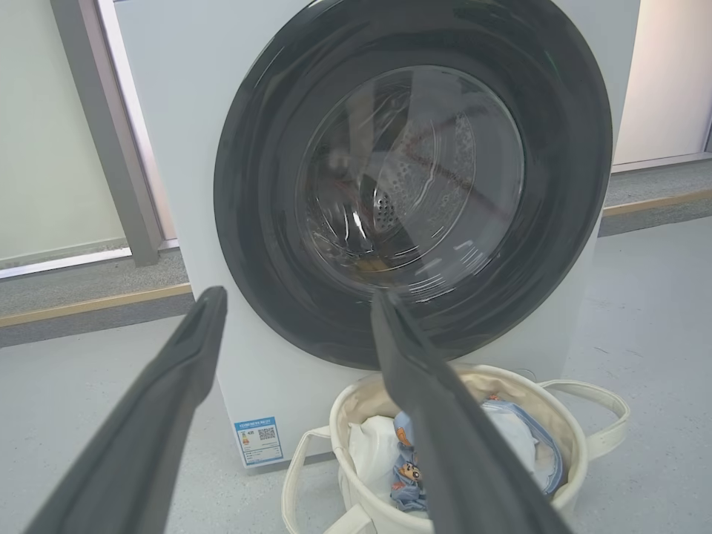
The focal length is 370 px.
depth reading for the wooden strip at pixel (x=13, y=319) (m): 1.090
camera range to the door at pixel (x=259, y=186) (m): 0.407
camera depth of pixel (x=533, y=389) (m): 0.554
depth order pixel (x=577, y=472) vs pixel (x=607, y=327) - farther: pixel (x=607, y=327)
real distance pixel (x=577, y=472) to the door at pixel (x=259, y=186) (m): 0.477
d(the wooden strip at pixel (x=13, y=319), pixel (x=498, y=37)) (m): 1.545
Euclidean distance pixel (x=533, y=389) to pixel (x=106, y=333) (m): 1.215
pixel (x=106, y=333) camera range (m): 1.117
